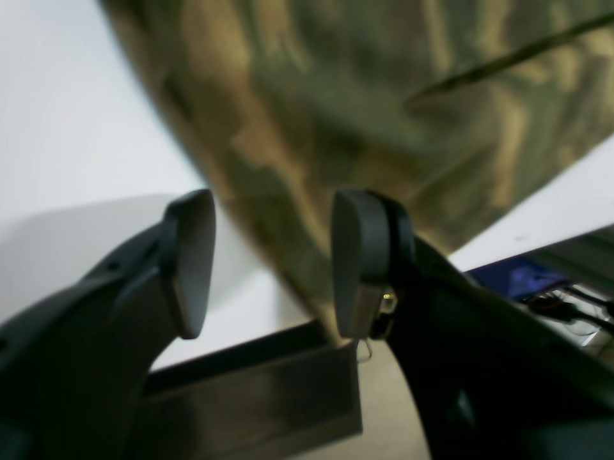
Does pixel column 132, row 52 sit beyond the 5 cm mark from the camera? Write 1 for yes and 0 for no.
1
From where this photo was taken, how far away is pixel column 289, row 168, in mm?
147
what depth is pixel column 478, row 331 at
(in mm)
66
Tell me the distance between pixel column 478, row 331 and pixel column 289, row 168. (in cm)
10.1
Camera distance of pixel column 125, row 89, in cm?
11.3
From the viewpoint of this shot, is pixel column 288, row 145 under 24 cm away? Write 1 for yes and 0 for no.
1
